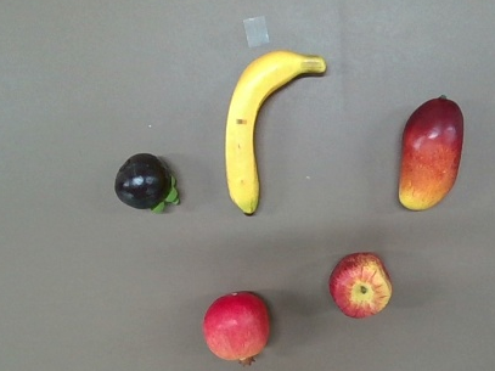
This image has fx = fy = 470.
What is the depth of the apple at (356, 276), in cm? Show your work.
True size ~ 7.1 cm
Endpoints: (349, 254), (370, 315)
Size in the image = sqrt((370 - 349)**2 + (315 - 254)**2) = 65 px
Depth = focal length * true size / size in the image = 470 * 7.1 / 65 = 51.3 cm
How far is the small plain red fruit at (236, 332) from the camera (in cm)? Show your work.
True size ~ 7.5 cm
Endpoints: (236, 292), (236, 359)
Size in the image = 359 - 292 = 67 px
Depth = focal length * true size / size in the image = 470 * 7.5 / 67 = 52.6 cm
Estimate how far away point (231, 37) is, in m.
0.52
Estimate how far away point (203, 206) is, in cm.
56.5
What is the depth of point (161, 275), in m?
0.59
